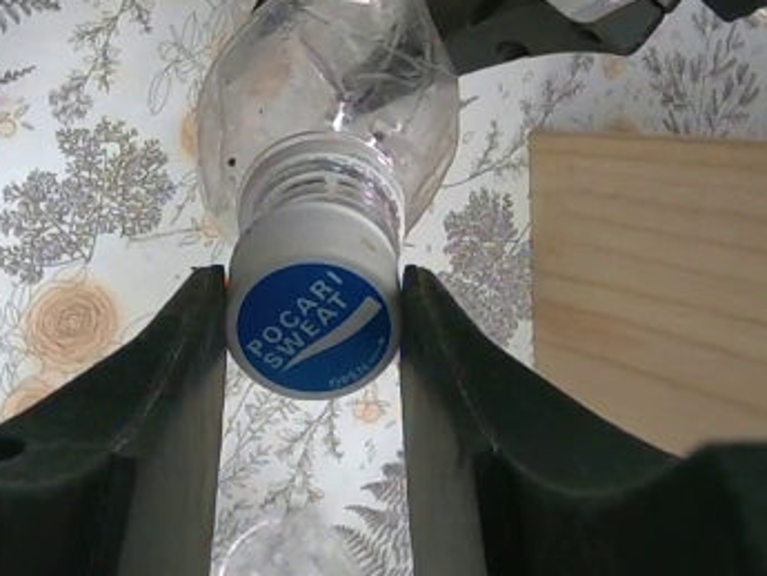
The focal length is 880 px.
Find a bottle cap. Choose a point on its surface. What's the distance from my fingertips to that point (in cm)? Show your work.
Where the fingertips would meet: at (317, 289), depth ≈ 14.9 cm
Bottle cap: at (312, 312), depth ≈ 13.8 cm
Forward = object depth − fingertip depth = 13.8 − 14.9 = -1.1 cm
Right of the fingertips ≈ -0.1 cm
Down from the fingertips ≈ 0.2 cm
Straight-line distance = √(forward² + right² + down²) = √((-1.1)² + (-0.1)² + 0.2²) = 1.1 cm
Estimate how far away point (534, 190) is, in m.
0.490
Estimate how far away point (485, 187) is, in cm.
48.0
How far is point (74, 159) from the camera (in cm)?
38.1
